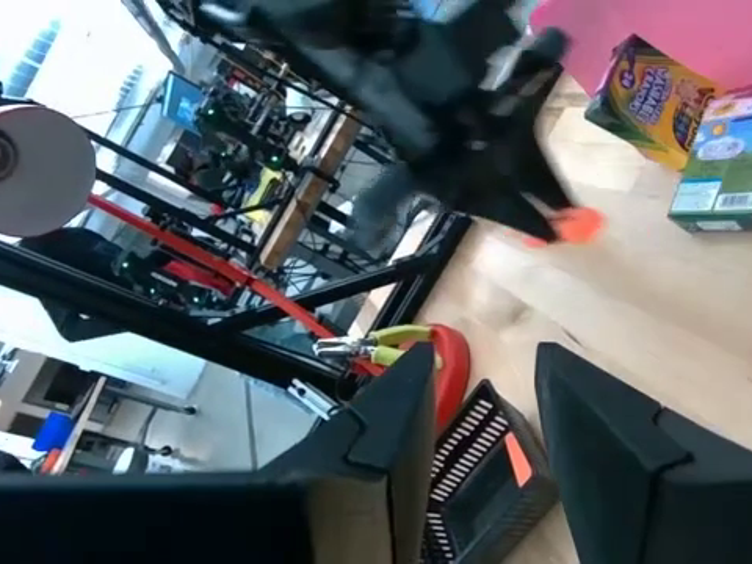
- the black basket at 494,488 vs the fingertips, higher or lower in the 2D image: lower
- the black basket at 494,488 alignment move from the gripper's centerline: 32 millimeters to the right; 271 millimeters down
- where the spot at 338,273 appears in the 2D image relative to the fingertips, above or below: above
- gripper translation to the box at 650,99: 152 millimeters to the right; 48 millimeters up; 332 millimeters forward
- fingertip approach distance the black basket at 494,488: 256 millimeters
